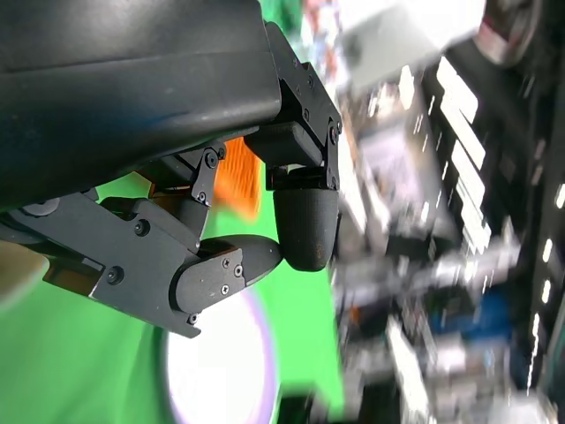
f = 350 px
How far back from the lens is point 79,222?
73 millimeters
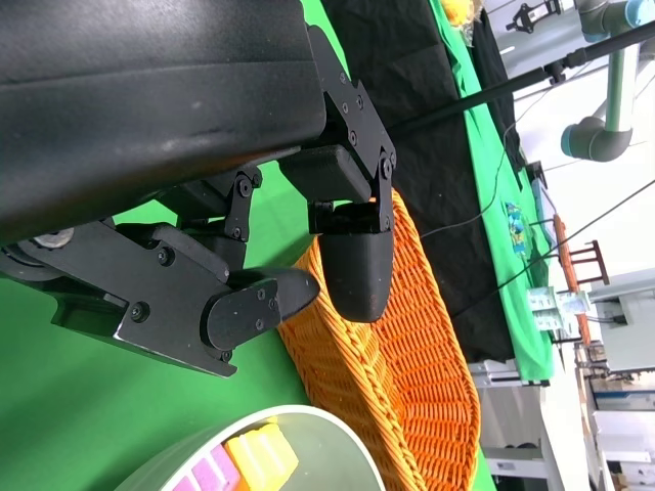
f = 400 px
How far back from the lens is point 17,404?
189 millimeters
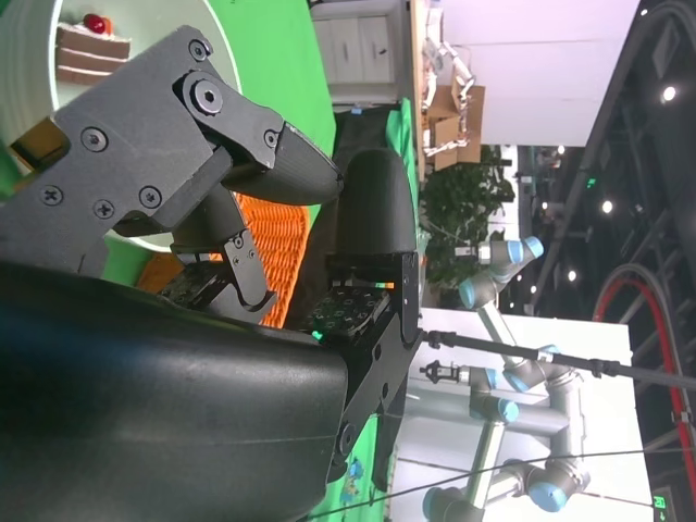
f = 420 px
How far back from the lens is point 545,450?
1585 millimeters
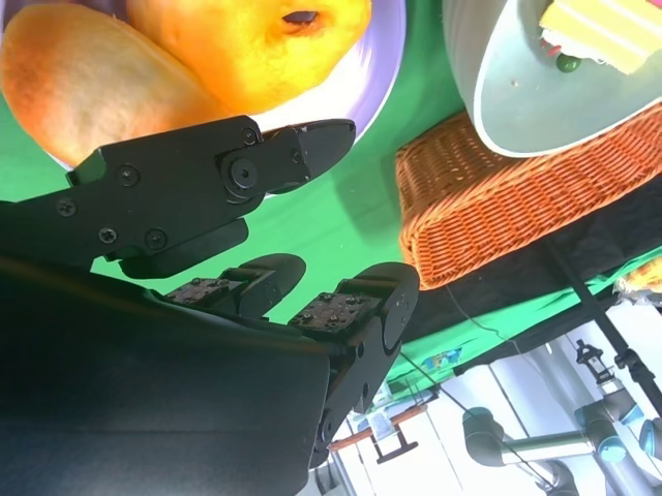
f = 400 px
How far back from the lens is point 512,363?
1736 millimeters
